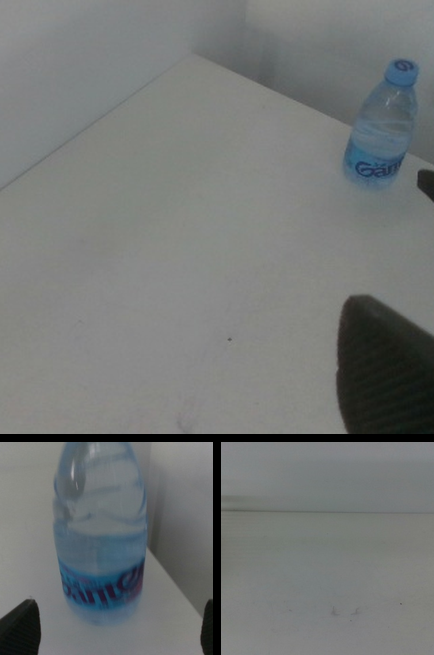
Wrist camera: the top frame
The width across the bottle at x=380, y=125 works out to 6 centimetres.
Taking its longest dimension, the bottle at x=380, y=125 measures about 15 centimetres.
